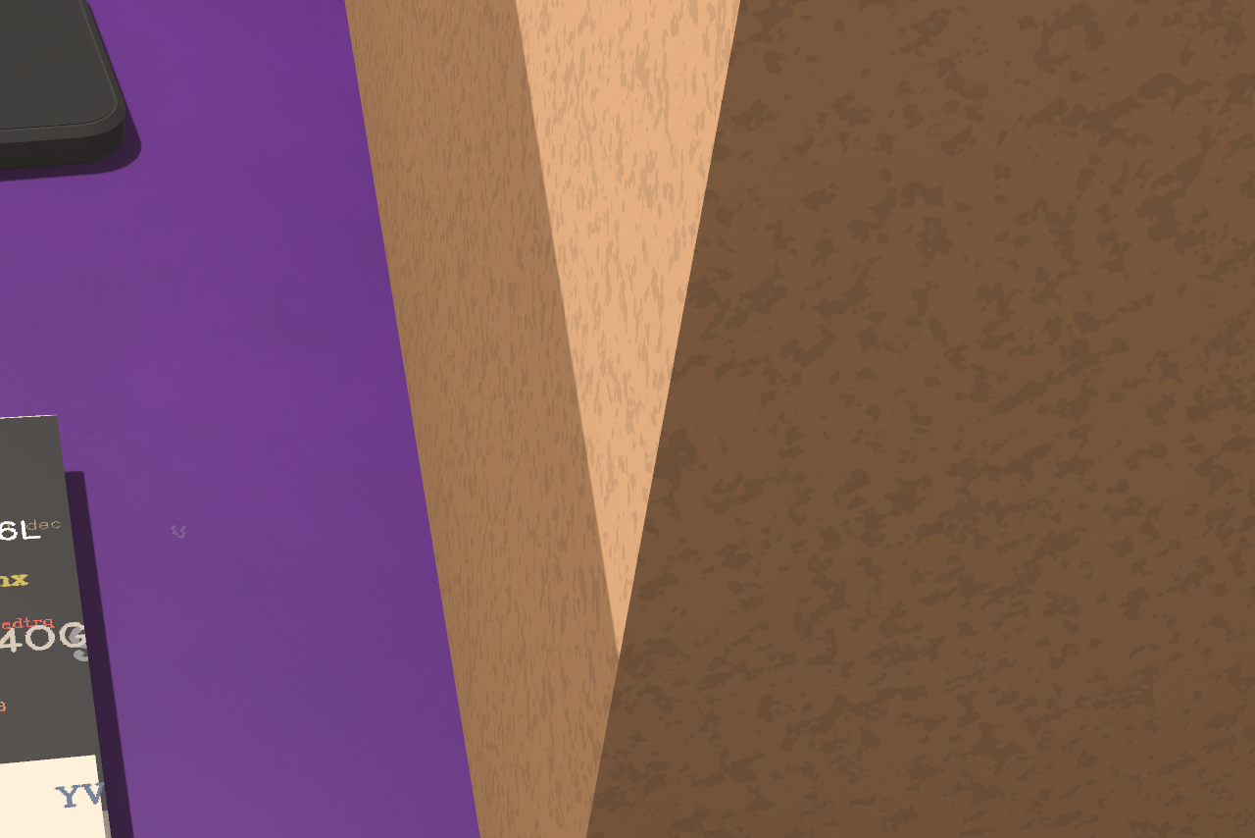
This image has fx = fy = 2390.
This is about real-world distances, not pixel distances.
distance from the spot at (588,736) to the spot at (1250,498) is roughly 7.1 centimetres
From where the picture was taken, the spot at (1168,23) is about 19.7 centimetres away.
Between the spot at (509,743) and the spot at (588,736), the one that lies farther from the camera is the spot at (509,743).
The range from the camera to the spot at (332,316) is 40.3 centimetres.
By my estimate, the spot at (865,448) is 22.1 centimetres from the camera.
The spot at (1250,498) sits 23.4 centimetres from the camera.
